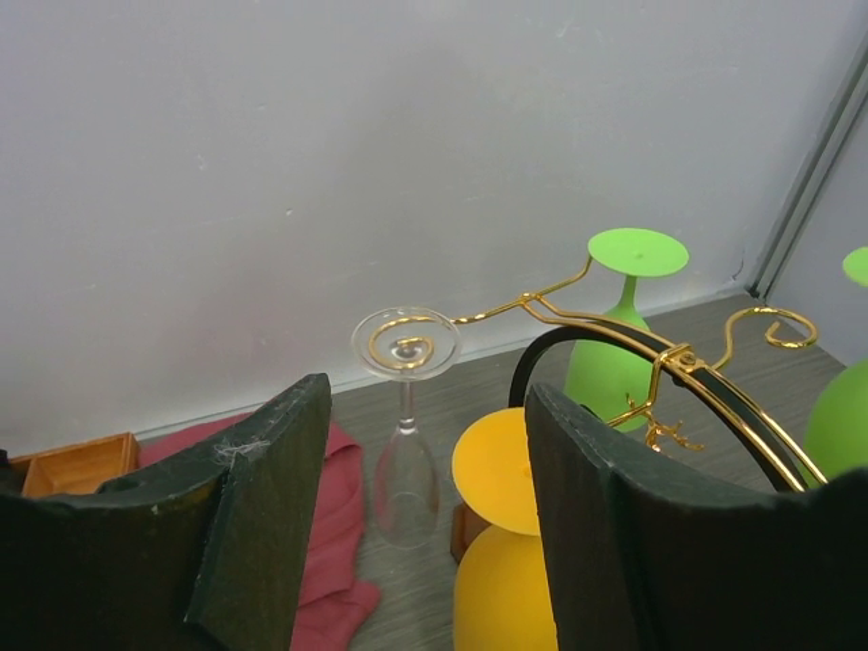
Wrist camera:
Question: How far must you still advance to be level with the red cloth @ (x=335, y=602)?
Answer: 2.3 cm

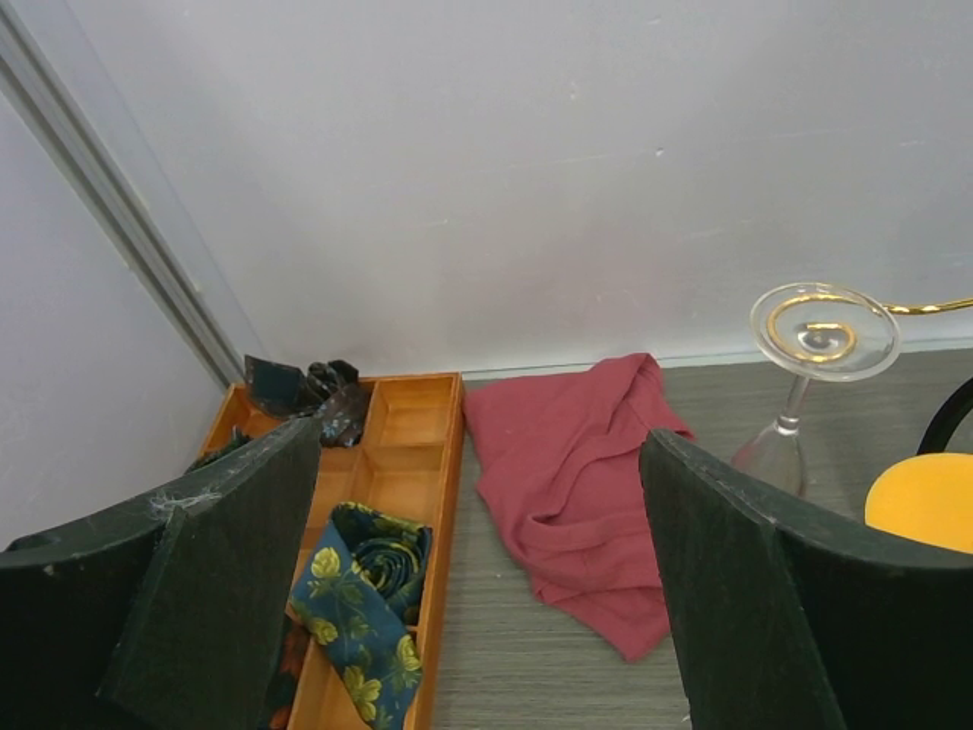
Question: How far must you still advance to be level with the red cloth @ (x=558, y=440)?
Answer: 21.9 cm

